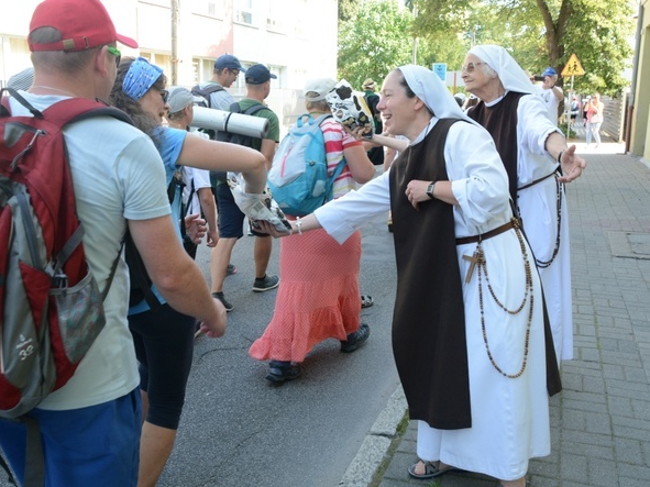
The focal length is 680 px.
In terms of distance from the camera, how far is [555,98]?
385 inches

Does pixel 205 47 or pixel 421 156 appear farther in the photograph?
pixel 205 47

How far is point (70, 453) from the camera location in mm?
1819

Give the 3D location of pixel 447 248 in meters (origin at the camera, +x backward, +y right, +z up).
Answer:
(-2.79, 0.50, -0.02)

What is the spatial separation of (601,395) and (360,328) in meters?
1.71

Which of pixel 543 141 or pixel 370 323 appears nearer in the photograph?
pixel 543 141

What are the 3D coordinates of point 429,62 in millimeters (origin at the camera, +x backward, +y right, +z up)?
(-66816, 10268, 17859)

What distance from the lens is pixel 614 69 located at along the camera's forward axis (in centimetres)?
2777

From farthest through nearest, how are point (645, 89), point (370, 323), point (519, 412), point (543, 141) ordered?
point (645, 89) > point (370, 323) > point (543, 141) > point (519, 412)

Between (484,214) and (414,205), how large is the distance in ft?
0.99

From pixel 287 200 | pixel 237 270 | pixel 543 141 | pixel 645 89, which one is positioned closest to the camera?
pixel 543 141

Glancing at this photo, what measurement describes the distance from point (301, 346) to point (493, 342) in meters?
1.84

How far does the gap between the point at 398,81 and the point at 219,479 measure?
81.4 inches

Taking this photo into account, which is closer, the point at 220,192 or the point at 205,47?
the point at 220,192

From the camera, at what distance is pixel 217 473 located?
3.37m

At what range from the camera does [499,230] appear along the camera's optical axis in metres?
2.81

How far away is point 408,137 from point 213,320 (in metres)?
1.38

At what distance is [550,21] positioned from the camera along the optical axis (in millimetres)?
20736

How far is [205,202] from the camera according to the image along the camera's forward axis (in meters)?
4.64

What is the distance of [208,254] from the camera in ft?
26.1

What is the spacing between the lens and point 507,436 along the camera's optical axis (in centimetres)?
274

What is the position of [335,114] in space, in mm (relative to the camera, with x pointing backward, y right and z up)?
(-3908, 63, 743)

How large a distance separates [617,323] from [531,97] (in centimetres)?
248
